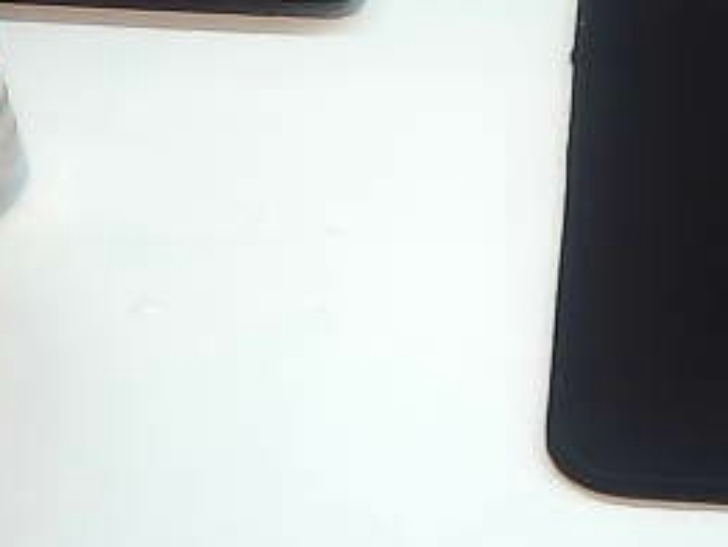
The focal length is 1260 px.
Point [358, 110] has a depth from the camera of 0.371 metres.
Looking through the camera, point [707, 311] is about 0.288 metres away.
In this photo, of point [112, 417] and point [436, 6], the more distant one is point [436, 6].
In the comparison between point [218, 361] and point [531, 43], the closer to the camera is point [218, 361].
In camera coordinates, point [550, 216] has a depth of 0.325 metres.
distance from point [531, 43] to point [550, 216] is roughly 0.090 metres
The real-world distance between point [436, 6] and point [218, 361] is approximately 0.173 metres.
